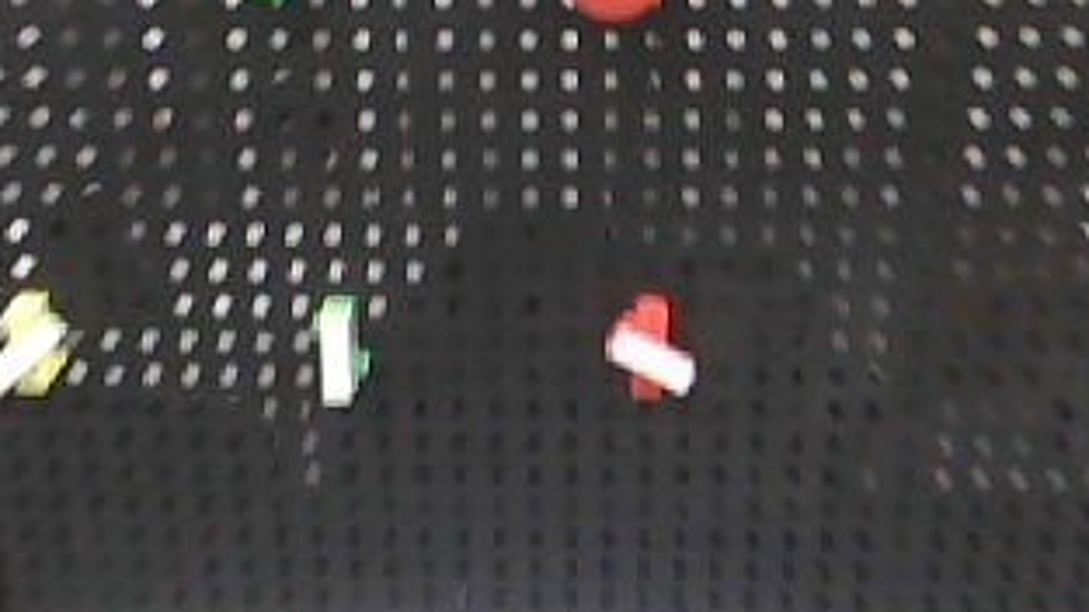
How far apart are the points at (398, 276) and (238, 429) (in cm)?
10.3
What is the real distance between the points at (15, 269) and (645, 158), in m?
0.266
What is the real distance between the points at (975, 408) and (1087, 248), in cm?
8.1
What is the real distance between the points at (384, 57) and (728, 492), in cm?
24.0
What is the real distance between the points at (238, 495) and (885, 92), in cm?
32.7
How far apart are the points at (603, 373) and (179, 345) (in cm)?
17.9
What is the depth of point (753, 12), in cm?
65.5
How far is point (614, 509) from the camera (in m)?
0.758
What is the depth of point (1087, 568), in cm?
76.6
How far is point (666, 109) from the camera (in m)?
0.672
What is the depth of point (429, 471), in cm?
74.9
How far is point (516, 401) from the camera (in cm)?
73.6
